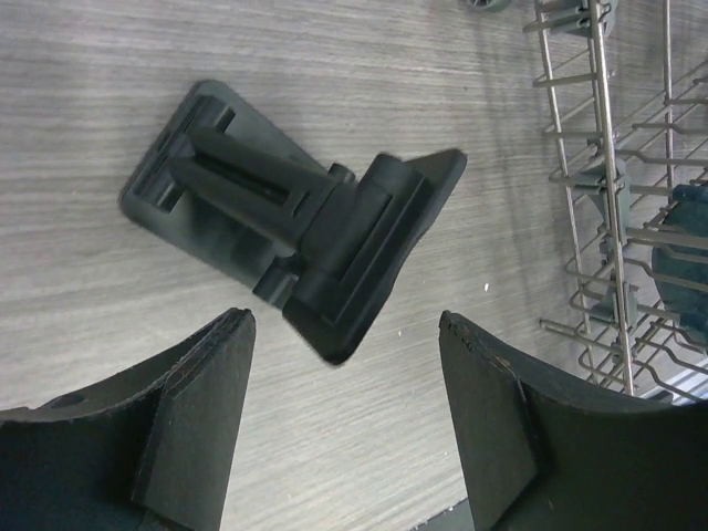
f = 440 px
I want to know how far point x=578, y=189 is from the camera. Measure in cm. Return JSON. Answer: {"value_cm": 24.6}
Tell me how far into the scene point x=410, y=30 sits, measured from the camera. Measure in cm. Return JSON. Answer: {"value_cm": 23.2}
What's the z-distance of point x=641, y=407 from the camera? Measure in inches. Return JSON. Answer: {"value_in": 2.7}
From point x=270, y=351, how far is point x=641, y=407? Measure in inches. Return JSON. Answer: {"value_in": 7.4}
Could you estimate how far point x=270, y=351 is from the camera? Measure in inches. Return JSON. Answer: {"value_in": 9.2}
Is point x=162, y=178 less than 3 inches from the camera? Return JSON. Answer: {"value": false}
